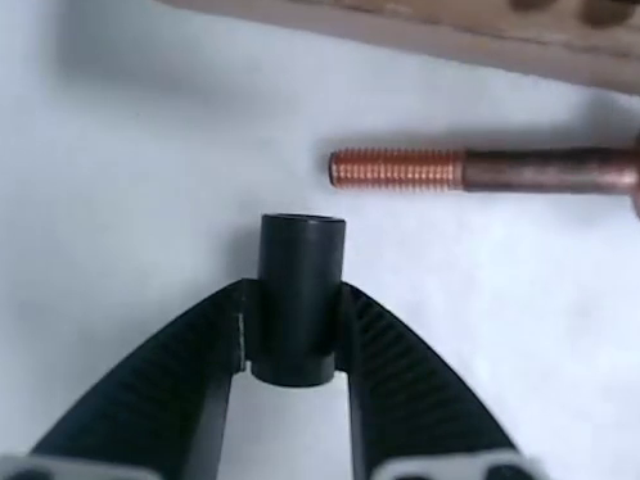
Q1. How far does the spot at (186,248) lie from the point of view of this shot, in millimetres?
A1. 152 mm

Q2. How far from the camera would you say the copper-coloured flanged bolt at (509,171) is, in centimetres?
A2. 12.2 cm

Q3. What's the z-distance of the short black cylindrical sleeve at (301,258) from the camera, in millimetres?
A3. 124 mm

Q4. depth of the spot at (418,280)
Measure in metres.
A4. 0.143 m

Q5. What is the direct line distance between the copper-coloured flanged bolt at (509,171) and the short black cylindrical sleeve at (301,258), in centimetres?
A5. 4.8 cm

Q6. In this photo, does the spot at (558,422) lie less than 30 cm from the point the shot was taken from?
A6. yes

